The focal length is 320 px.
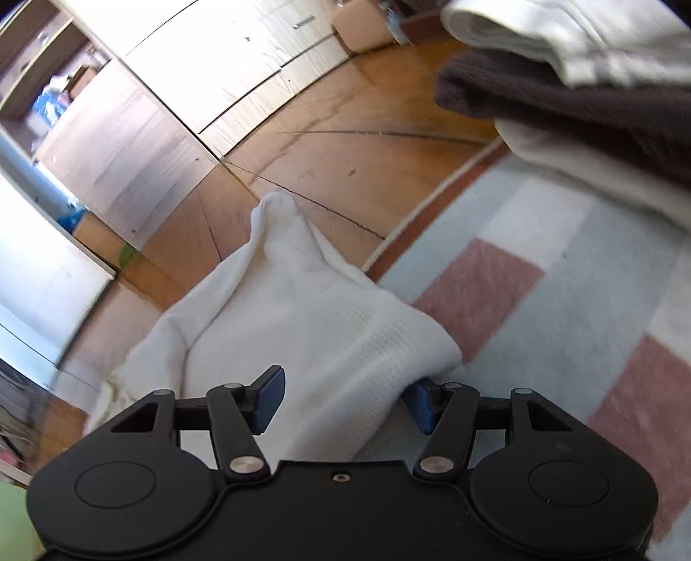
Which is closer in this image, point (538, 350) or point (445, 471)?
point (445, 471)

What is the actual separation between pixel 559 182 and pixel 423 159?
14.2 cm

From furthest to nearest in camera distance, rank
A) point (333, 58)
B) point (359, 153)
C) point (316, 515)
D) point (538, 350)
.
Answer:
point (333, 58) → point (359, 153) → point (538, 350) → point (316, 515)

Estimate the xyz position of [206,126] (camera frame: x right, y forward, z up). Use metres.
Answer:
(-0.453, 0.906, 0.588)

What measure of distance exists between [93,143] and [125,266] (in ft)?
1.627

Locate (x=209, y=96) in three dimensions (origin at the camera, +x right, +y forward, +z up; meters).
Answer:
(-0.440, 0.855, 0.681)

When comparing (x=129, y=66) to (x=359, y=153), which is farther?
(x=129, y=66)

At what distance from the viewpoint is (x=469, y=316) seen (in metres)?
0.160

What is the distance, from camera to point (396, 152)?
0.313m

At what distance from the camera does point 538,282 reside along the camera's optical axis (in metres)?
0.144

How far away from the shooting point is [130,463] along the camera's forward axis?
0.163ft

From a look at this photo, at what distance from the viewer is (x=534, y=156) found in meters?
0.163

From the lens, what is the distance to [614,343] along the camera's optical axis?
0.342ft

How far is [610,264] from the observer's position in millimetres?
121

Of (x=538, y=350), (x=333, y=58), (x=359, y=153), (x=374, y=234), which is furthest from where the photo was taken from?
(x=333, y=58)

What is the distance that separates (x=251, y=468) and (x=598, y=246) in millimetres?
181

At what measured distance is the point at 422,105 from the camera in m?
0.352

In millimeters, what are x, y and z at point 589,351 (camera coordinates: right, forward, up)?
(110, 111, -22)

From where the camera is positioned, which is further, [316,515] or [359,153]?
[359,153]

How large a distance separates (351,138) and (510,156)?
0.262 metres

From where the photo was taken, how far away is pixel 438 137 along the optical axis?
0.929ft

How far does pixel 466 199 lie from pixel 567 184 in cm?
7.4

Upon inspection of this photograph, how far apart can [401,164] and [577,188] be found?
0.580ft
